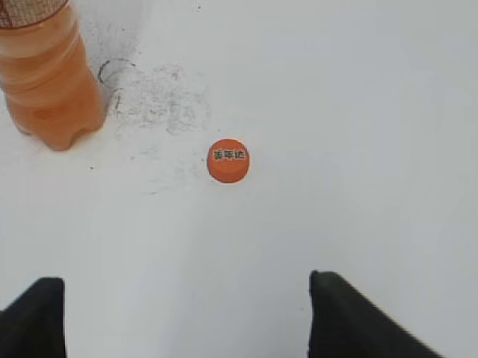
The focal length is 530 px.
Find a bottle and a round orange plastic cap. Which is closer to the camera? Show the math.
Bottle: at (22, 7), depth ≈ 25.9 cm
Round orange plastic cap: at (229, 156), depth ≈ 35.6 cm
Compare the depths: 25.9 < 35.6
Answer: bottle
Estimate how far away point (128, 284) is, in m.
0.328
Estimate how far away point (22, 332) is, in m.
0.093
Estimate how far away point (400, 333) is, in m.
0.092
